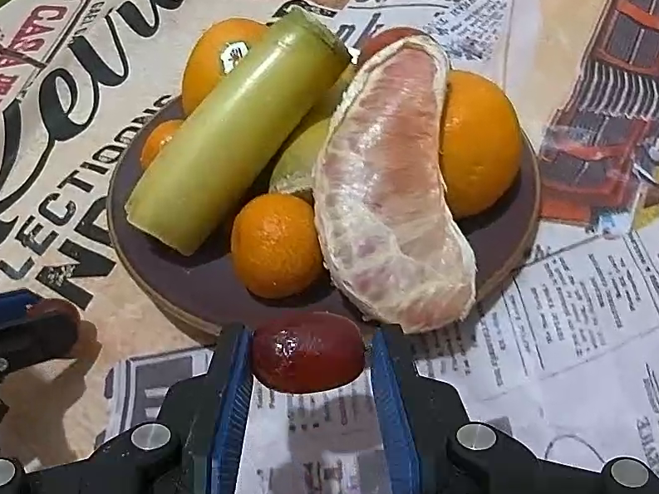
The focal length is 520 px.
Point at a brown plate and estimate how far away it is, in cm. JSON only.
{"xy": [199, 290], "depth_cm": 18.8}
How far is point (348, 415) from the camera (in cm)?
16.5
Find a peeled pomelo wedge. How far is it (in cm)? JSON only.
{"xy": [397, 252], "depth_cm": 15.6}
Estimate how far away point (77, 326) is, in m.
0.187
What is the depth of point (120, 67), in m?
0.336
